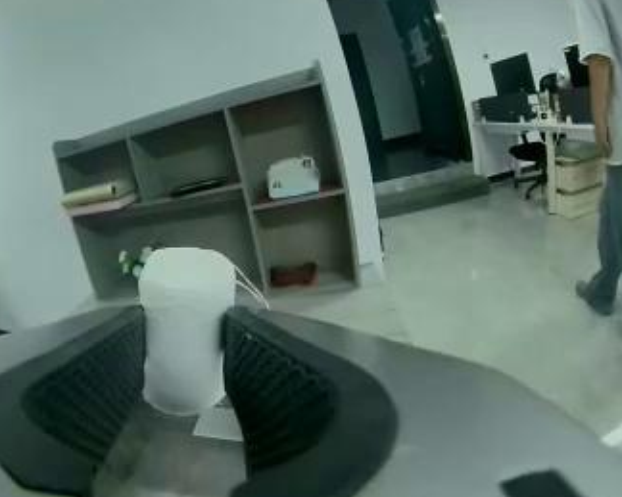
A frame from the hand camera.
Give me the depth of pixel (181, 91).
It's about 27.2 in away.

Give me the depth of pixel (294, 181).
It's about 29.2 in away.

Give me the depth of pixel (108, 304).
It's about 32.5 in away.

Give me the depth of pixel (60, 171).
It's about 25.8 in away.

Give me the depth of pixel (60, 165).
It's about 25.7 in away.

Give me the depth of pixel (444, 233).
It's about 101.6 in away.

